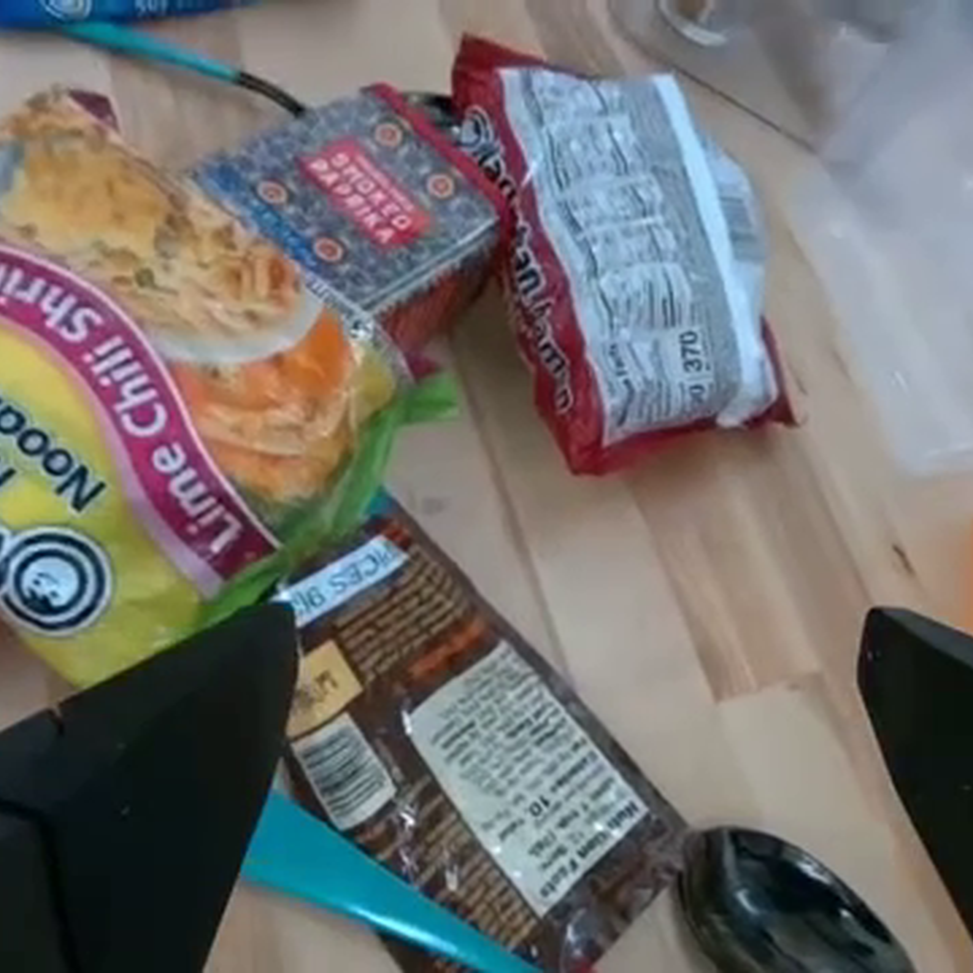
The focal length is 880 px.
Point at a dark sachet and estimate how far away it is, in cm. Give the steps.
Position in the image: (444, 744)
Edges: (362, 848), (555, 671)
Size in the image = sqrt((555 - 362)^2 + (848 - 671)^2) = 262 px
Actual size: about 6.8 cm
Distance from the camera = focal length * actual size / size in the image = 880 * 6.8 / 262 = 22.8 cm
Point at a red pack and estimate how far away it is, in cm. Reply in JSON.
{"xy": [622, 244], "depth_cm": 26.4}
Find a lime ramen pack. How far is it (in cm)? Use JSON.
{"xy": [68, 406], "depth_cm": 18.9}
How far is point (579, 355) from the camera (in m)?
0.25
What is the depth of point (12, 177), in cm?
20.6
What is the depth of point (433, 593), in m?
0.23
